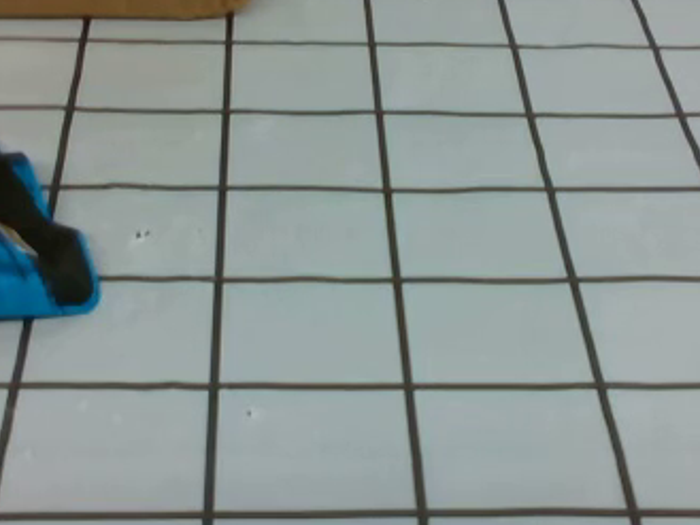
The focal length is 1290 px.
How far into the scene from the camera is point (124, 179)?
0.379m

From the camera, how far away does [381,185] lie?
382mm

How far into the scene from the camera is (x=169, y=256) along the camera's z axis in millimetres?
354

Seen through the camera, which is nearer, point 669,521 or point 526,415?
point 669,521

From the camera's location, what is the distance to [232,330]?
0.333 m

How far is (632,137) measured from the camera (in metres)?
0.407

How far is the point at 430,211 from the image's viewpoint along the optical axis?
0.374m

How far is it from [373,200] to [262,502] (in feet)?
0.379

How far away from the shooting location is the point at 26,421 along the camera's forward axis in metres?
0.306

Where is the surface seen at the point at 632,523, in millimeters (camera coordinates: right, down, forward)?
(64, 59, 292)

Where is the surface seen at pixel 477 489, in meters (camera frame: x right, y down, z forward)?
(0.030, 0.053, 0.297)

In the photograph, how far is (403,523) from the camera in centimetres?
28.9

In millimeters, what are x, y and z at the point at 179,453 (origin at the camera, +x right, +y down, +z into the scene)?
(-40, 45, 301)

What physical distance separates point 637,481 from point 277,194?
0.449ft

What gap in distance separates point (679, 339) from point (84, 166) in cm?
17.7

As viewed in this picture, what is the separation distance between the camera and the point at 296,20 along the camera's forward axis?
451 mm

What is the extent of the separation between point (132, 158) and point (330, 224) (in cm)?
6.5

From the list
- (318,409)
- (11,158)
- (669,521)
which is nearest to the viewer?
(669,521)

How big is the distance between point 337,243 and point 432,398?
6.3 centimetres

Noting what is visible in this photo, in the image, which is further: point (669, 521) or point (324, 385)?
point (324, 385)

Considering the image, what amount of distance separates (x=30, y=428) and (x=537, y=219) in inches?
6.12

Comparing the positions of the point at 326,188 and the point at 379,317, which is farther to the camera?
the point at 326,188

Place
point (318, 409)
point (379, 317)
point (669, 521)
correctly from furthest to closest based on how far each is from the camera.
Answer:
point (379, 317)
point (318, 409)
point (669, 521)
